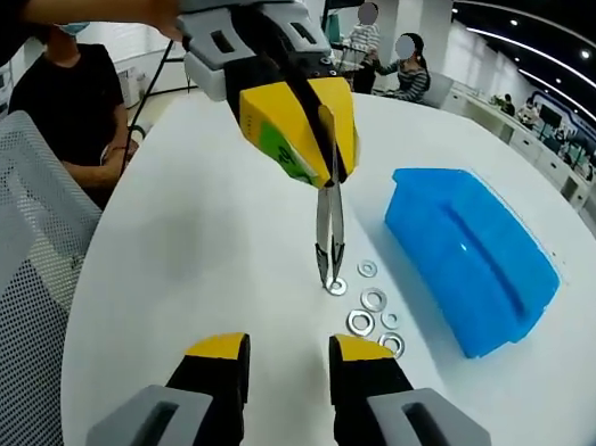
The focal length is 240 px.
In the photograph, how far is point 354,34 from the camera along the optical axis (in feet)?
4.78

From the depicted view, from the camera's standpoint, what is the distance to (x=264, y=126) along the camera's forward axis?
3.44 inches

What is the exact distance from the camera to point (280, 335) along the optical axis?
13.5cm

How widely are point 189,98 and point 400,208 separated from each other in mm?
575

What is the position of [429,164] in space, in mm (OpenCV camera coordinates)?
(210, -94, 336)

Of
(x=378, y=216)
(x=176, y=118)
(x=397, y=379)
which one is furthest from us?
(x=176, y=118)

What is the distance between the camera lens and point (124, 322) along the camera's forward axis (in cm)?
12.1

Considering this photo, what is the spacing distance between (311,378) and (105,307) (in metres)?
0.15

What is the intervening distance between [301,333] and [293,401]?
43 millimetres

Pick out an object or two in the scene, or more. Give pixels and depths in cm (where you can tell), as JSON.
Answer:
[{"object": "mesh chair", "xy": [6, 292]}, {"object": "tweezers", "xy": [327, 229], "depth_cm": 12.1}]

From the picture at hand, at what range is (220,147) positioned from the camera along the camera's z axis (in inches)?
11.99

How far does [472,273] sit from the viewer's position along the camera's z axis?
0.12m

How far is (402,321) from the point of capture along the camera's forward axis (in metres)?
0.15

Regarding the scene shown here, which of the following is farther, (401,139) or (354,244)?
(401,139)

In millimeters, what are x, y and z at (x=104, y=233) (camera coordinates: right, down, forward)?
(-184, 9, 174)

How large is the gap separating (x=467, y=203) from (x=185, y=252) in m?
0.29

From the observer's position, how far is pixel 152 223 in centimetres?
19.1

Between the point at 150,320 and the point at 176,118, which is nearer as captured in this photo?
the point at 150,320
